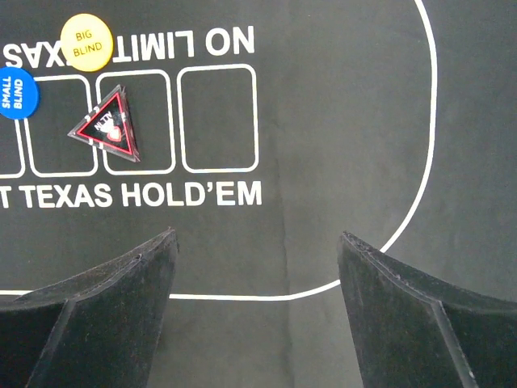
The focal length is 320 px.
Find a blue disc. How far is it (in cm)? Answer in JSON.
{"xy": [18, 88], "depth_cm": 30.0}
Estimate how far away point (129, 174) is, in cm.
30.5
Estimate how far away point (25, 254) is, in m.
0.331
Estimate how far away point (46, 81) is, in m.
0.299
